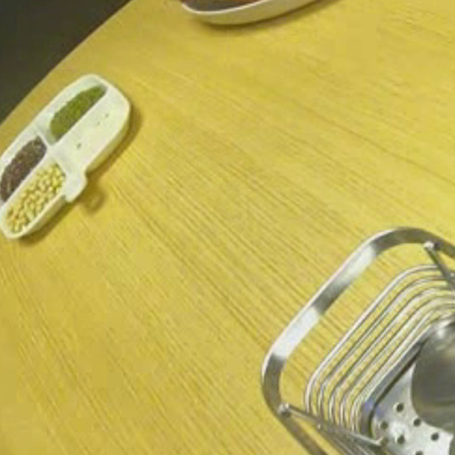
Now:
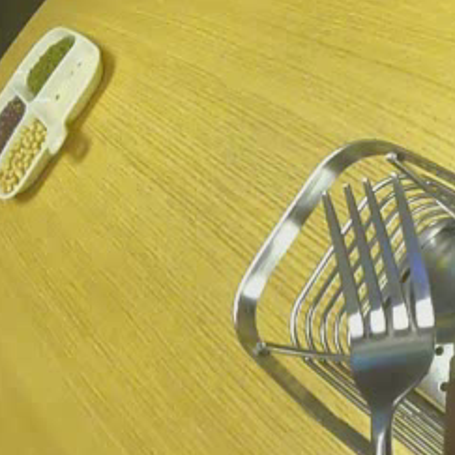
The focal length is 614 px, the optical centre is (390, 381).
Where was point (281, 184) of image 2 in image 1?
[295, 264]
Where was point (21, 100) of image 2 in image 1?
[42, 142]
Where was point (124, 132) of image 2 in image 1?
[142, 191]
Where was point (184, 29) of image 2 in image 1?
[216, 98]
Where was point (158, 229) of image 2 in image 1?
[164, 290]
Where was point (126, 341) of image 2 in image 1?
[115, 395]
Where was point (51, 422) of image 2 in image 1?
out of view
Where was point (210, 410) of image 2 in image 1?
out of view
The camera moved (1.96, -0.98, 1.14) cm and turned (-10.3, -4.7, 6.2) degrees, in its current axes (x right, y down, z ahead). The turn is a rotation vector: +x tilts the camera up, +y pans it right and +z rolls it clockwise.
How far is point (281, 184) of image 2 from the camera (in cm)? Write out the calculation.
In image 1: (295, 264)
Lens distortion: too large to triangulate
Depth ≈ 30.9 cm
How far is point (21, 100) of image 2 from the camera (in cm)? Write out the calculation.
In image 1: (42, 142)
Lens distortion: too large to triangulate
Depth ≈ 44.9 cm
